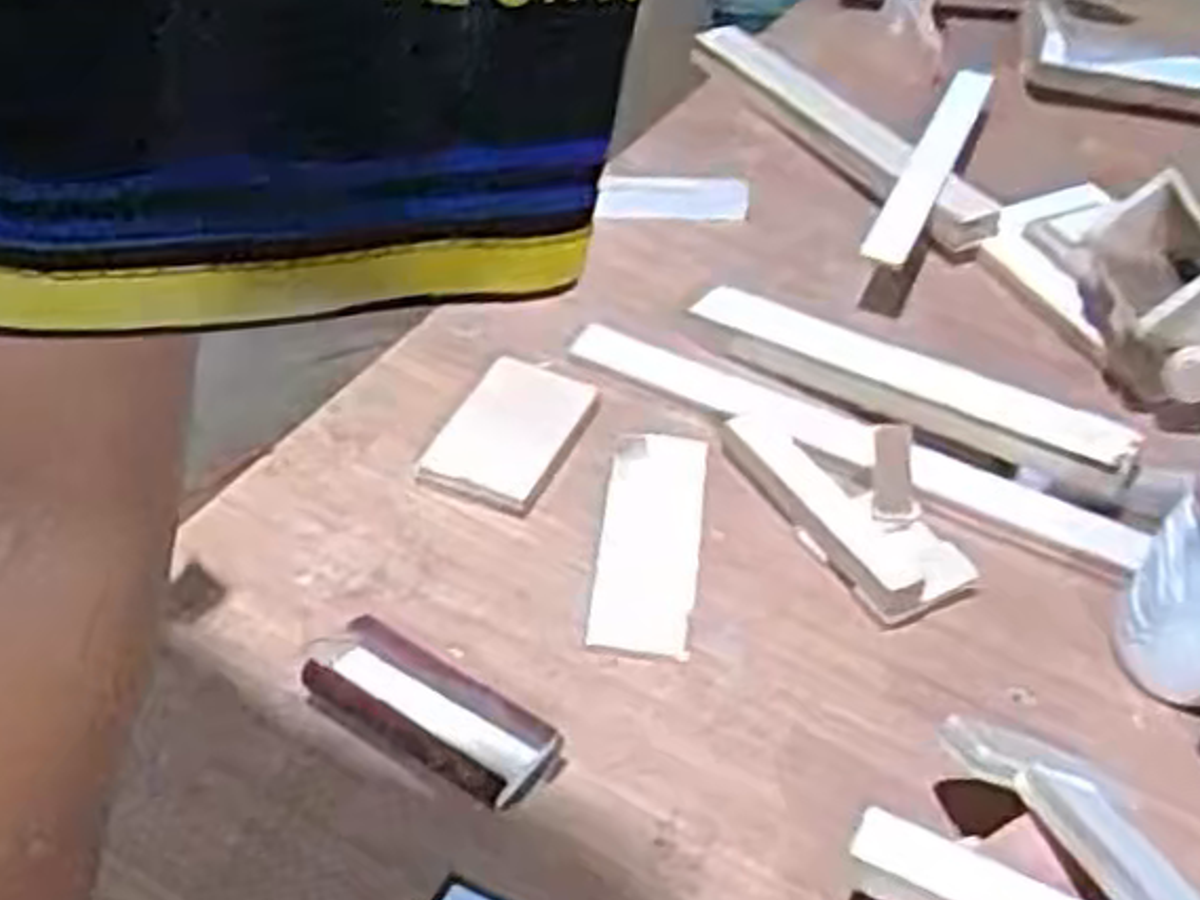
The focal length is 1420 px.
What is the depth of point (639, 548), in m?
0.637
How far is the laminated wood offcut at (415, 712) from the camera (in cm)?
55.0
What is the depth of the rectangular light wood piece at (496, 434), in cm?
67.7
